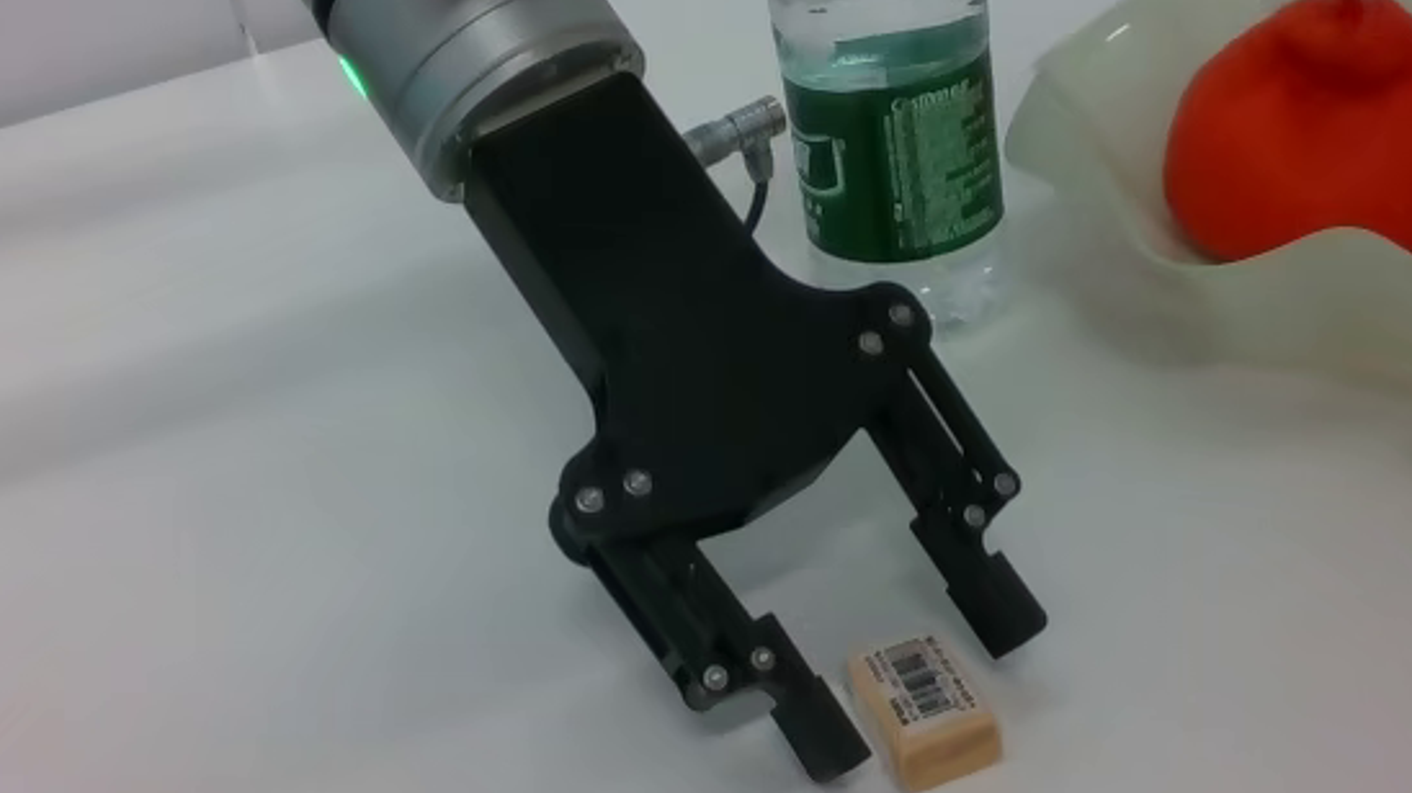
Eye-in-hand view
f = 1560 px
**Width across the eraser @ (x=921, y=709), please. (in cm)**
2.2 cm

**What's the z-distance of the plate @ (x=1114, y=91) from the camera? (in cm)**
49.1 cm

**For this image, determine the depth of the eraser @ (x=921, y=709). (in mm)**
311 mm

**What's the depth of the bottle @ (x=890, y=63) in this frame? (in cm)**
41.2 cm

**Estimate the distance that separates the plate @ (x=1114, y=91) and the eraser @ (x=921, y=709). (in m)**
0.249 m

